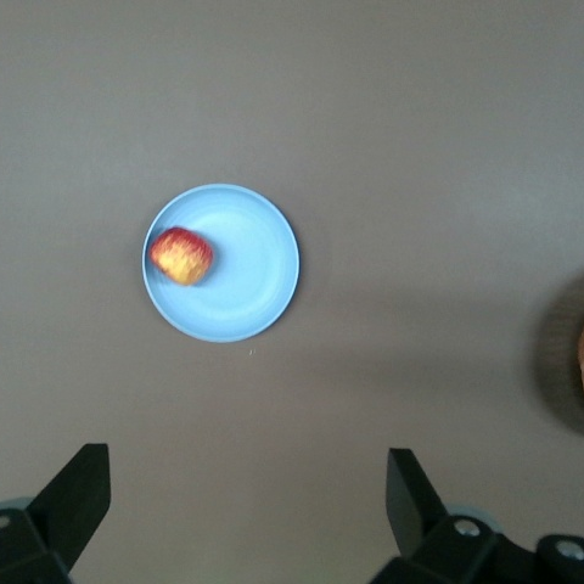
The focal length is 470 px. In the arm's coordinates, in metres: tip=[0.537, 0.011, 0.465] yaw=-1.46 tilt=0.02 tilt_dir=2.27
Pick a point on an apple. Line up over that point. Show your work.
Apple: pixel (181, 254)
Going straight down, the gripper lands at: (278, 310)
Gap right in the image ≈ -0.109 m
Gap up in the image ≈ 0.076 m
Image right, in the arm's axes = (cos(yaw), sin(yaw)) = (cos(-1.46), sin(-1.46)) = (0.111, -0.994)
Image up, in the arm's axes = (-sin(yaw), cos(yaw)) = (0.994, 0.111)
Move = gap right × image right + gap up × image up = -0.109 × (0.111, -0.994) + 0.076 × (0.994, 0.111) = (0.063, 0.117) m
Goal = tip + move = (0.537, 0.011) + (0.063, 0.117) = (0.600, 0.128) m
Length of the move = √(0.063² + 0.117²) = 0.133 m
Lined up already (within 0.02 m)? 0.133 ≥ 0.02, so no
